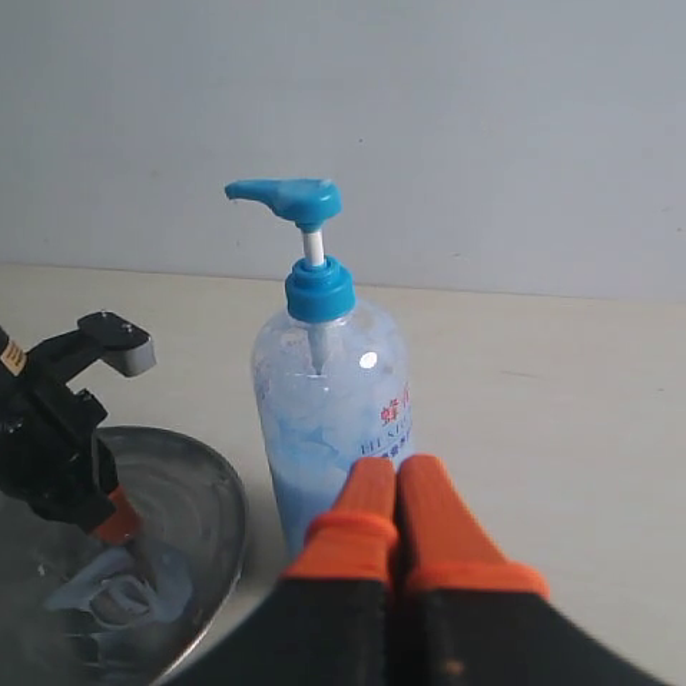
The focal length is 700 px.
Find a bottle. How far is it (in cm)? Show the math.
Location: (330, 360)
Edges: (252, 371), (405, 349)
Apparent size = √((405 - 252)² + (371 - 349)²) = 155 px
Real size ≈ 8.4 cm
Depth = focal length × real size / apparent size = 700 × 8.4 / 155 = 37.9 cm
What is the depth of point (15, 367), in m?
0.368
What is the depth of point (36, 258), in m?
0.886
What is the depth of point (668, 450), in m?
0.540
